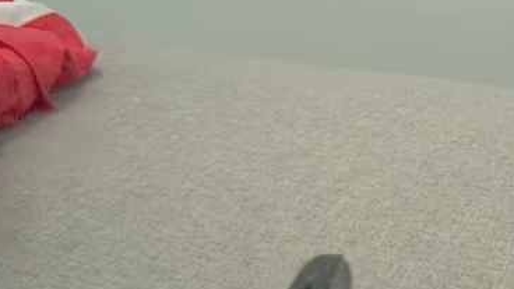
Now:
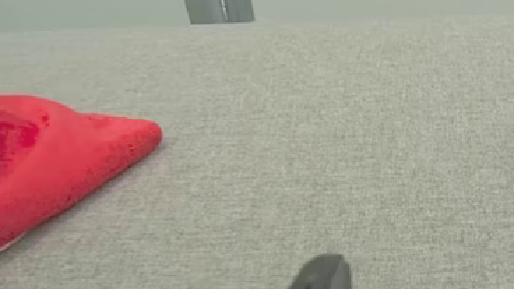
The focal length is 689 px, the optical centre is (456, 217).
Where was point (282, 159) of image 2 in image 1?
out of view
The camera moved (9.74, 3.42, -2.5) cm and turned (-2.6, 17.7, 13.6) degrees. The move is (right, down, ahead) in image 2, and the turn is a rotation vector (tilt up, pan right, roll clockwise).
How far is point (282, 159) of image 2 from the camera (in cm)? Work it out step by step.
In image 1: out of view, so can't triangulate
Depth by eye ≈ 30.2 cm
